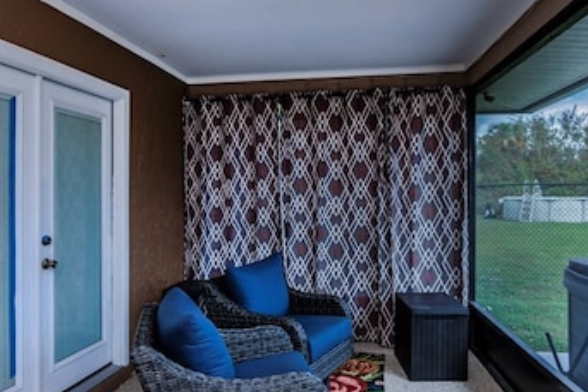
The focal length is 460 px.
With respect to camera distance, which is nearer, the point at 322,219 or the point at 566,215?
the point at 566,215

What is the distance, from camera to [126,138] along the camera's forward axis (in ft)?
11.2

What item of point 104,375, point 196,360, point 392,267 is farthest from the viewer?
point 392,267

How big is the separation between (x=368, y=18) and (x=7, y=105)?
2124 millimetres

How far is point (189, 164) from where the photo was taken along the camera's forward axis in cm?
438

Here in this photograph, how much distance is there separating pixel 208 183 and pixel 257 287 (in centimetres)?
136

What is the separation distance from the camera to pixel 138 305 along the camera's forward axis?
357 cm

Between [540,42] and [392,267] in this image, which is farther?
[392,267]

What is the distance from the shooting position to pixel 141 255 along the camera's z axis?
3626 millimetres

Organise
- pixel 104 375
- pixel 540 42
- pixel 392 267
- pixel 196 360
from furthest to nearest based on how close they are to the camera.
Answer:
1. pixel 392 267
2. pixel 104 375
3. pixel 540 42
4. pixel 196 360

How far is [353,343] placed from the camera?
12.3ft

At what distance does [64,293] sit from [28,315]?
0.36m

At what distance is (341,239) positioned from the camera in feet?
13.6

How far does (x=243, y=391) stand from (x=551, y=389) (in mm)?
1683

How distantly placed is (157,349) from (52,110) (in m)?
1.58

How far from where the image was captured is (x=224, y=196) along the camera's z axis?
4.33 m

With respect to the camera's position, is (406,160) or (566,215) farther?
(406,160)

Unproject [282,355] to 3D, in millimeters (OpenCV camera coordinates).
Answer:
(-65, 933, 2677)

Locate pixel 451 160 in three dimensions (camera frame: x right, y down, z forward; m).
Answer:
(1.35, -0.30, 3.98)

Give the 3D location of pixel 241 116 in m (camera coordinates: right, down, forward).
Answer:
(-0.48, -0.73, 4.31)

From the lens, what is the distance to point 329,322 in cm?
330

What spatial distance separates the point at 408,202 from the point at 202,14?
2257 mm

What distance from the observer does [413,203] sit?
403 cm
